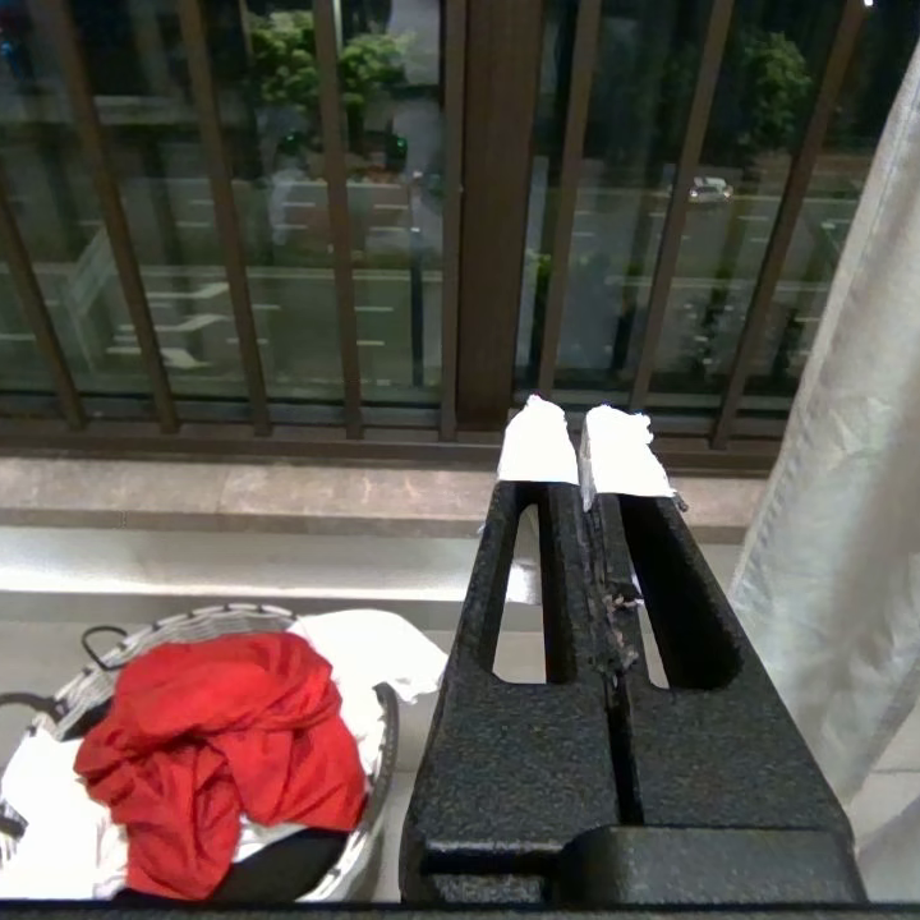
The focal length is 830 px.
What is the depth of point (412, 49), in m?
0.878
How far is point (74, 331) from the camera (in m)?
1.101
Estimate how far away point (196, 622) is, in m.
0.913
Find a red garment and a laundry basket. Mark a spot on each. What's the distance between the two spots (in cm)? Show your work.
Red garment: at (219, 743), depth ≈ 71.3 cm
Laundry basket: at (54, 720), depth ≈ 82.8 cm
Offset in the image plane ≈ 20.8 cm
Depth offset = 82.8 - 71.3 = 11.5 cm
Total distance = sqrt(offset in the image plane^2 + depth offset^2) = sqrt(20.8^2 + 11.5^2) = 23.8 cm
